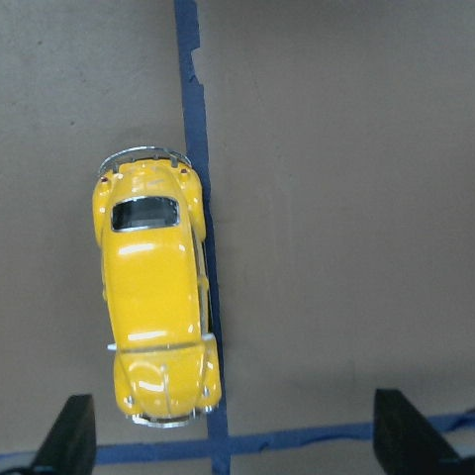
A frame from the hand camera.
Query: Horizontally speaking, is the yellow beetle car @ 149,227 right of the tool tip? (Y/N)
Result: N
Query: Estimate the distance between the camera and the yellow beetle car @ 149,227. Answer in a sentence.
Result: In camera coordinates, the yellow beetle car @ 149,227 has a depth of 17.6 centimeters.
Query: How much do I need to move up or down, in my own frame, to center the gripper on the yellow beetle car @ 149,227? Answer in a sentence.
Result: Measured in the wrist cam image, the yellow beetle car @ 149,227's vertical distance from the end effector's aim line is 6.0 centimeters up.
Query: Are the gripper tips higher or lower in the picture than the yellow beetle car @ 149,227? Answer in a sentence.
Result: In the picture, the gripper tips appear lower than the yellow beetle car @ 149,227.
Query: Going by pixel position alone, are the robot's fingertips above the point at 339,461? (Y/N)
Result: Y.
